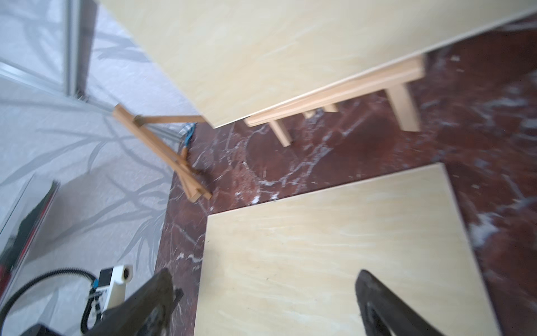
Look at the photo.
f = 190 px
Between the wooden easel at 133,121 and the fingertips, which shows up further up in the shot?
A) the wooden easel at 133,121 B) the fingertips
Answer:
A
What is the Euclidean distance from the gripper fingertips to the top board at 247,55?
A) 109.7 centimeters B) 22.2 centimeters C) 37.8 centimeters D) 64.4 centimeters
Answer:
B
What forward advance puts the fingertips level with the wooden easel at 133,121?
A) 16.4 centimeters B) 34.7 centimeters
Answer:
B
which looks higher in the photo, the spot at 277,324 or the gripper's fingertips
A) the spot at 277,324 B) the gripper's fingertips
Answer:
B
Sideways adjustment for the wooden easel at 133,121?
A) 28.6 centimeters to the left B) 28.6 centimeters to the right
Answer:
A
